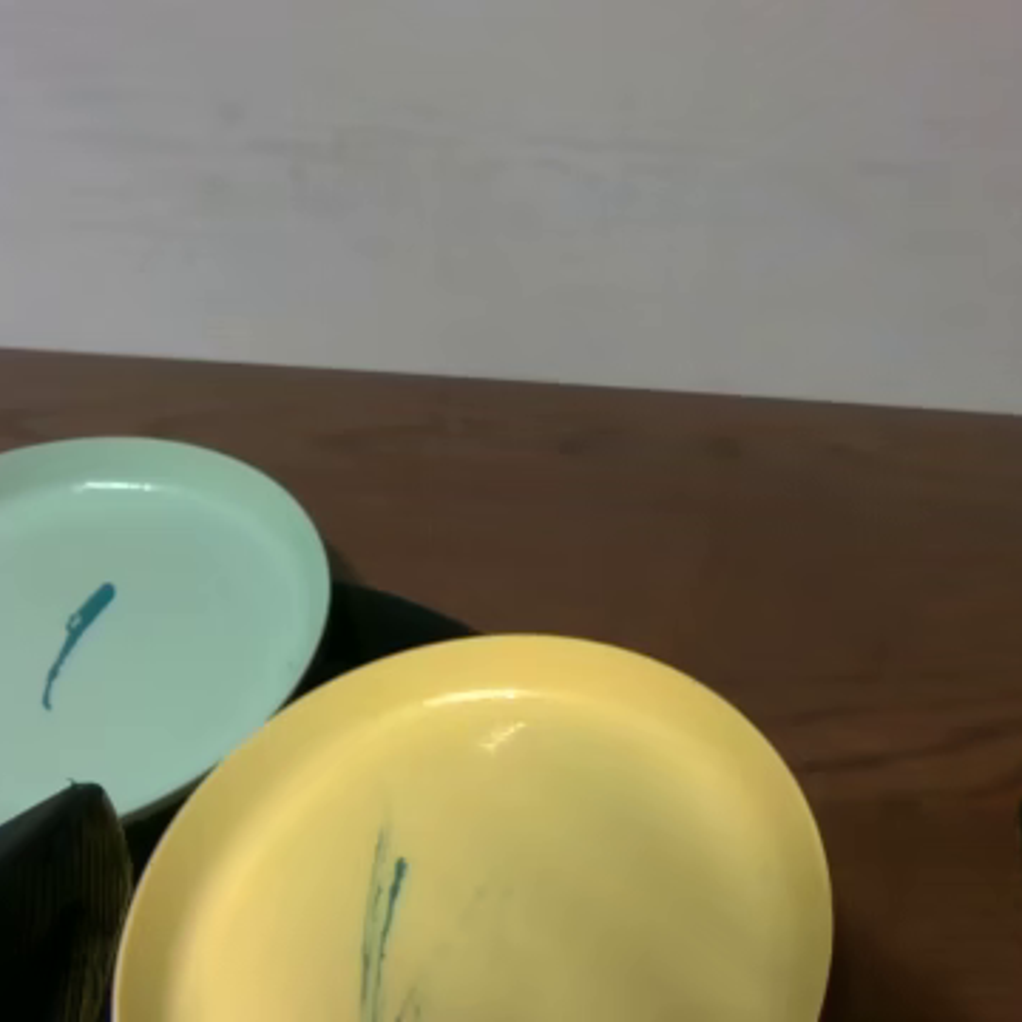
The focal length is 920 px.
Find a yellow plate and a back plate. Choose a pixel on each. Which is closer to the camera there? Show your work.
Yellow plate: pixel (506, 836), depth ~ 27.2 cm
Back plate: pixel (35, 640), depth ~ 32.7 cm
Depths: 27.2 < 32.7
Closer to the camera: yellow plate
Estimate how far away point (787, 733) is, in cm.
34.6
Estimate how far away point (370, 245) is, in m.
0.576
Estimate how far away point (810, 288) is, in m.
0.588
